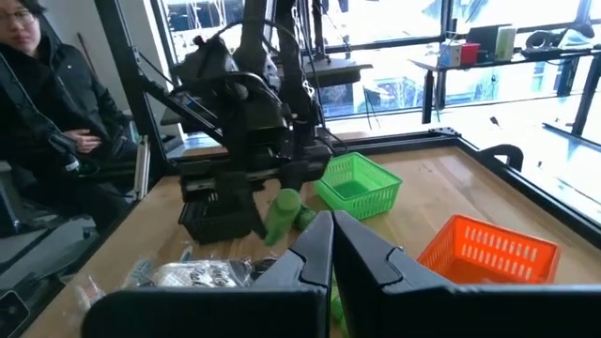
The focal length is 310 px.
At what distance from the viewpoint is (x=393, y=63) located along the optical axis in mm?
3444

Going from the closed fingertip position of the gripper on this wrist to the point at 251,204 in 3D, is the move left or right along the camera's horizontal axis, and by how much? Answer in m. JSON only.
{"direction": "left", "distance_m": 0.070}

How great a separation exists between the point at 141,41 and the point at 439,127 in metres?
3.108

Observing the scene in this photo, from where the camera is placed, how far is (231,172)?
13.15 inches

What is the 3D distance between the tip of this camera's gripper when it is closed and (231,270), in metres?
0.286

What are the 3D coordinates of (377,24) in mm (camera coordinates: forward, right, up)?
(3301, 777, 1565)

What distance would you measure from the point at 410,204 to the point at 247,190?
31.5 cm

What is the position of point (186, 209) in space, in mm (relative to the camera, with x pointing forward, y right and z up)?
(476, -190, -66)

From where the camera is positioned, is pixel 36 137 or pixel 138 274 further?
pixel 36 137

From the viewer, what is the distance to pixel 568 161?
94.37 inches

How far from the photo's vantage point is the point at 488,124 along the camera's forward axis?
10.789ft

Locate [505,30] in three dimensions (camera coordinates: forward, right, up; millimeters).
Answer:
(2153, 1426, 986)

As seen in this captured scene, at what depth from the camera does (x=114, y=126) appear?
148.5 cm

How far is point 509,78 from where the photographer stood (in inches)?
135.94

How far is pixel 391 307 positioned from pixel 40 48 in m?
1.610

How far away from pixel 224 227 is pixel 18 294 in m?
0.250

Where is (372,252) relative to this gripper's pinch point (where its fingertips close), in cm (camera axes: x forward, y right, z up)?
(-3.8, 0.5, -0.1)

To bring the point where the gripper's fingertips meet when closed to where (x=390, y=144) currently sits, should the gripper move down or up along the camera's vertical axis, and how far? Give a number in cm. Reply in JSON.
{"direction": "up", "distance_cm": 7.7}

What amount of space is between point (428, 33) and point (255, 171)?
141.75 inches

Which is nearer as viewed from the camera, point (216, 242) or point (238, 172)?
point (238, 172)

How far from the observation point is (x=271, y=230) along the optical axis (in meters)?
0.325

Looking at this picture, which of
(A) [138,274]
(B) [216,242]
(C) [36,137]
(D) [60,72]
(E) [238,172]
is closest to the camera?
(E) [238,172]

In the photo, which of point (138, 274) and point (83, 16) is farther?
point (83, 16)

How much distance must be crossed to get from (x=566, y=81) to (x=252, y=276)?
4.405 meters

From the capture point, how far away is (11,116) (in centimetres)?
68.1

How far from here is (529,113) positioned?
347.5 cm

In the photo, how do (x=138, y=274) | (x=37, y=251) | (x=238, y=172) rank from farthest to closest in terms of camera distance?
(x=37, y=251) > (x=138, y=274) > (x=238, y=172)
